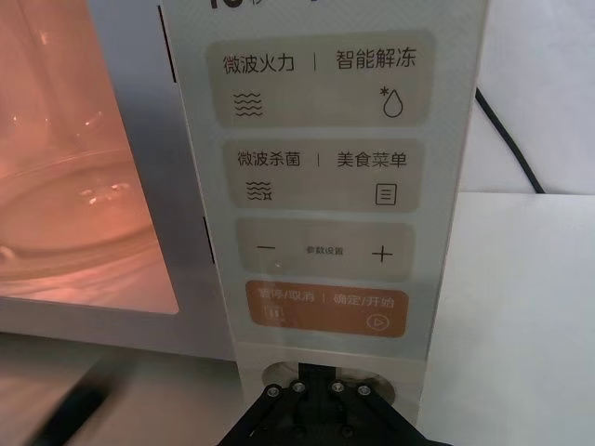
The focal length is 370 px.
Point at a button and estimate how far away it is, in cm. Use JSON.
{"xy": [277, 372], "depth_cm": 14.9}
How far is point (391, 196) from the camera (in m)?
0.109
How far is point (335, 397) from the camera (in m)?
0.139
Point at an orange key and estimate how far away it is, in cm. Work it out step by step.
Position in the image: (325, 309)
Endpoints: (247, 303), (407, 314)
Apparent span = sqrt((407 - 247)**2 + (314 - 303)**2) = 160 px
Real span ~ 5.8 cm
Depth = focal length * real span / apparent span = 370 * 5.8 / 160 = 13.4 cm
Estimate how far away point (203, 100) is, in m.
0.104
